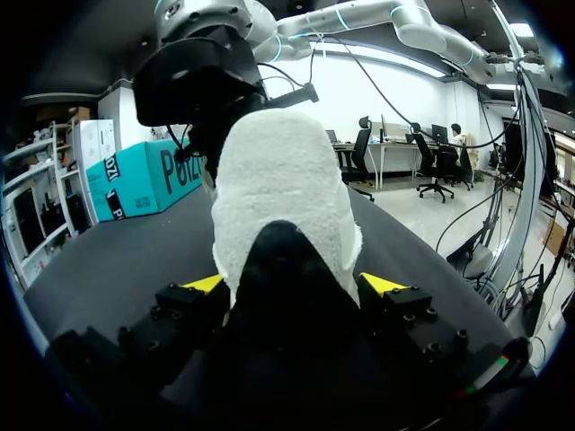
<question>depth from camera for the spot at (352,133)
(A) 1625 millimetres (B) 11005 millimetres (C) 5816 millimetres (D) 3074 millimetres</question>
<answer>(D) 3074 millimetres</answer>
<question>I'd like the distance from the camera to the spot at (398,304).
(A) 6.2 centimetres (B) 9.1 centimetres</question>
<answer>(A) 6.2 centimetres</answer>
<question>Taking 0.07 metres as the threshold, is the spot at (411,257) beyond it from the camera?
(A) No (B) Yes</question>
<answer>(B) Yes</answer>
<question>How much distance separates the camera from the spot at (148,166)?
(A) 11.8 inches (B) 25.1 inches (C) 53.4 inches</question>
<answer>(A) 11.8 inches</answer>
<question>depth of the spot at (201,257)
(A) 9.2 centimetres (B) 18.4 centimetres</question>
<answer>(B) 18.4 centimetres</answer>
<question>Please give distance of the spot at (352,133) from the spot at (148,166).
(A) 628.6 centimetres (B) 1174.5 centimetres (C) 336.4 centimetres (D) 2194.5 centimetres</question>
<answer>(C) 336.4 centimetres</answer>
